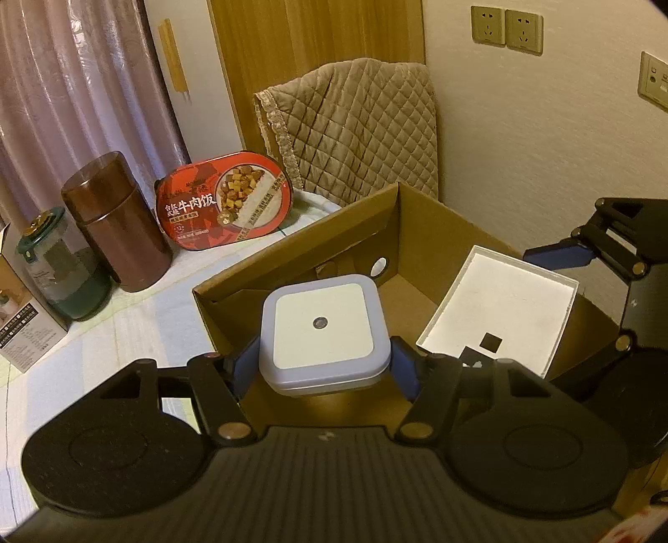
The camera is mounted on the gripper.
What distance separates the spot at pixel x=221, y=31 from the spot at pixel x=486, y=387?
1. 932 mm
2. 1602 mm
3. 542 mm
3
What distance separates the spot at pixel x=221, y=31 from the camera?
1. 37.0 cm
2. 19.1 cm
1
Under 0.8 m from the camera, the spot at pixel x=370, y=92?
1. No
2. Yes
2
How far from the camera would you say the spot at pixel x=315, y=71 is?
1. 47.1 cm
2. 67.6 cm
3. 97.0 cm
1
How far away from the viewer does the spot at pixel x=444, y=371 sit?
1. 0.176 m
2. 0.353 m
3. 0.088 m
3
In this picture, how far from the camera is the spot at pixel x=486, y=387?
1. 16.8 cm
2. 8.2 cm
2
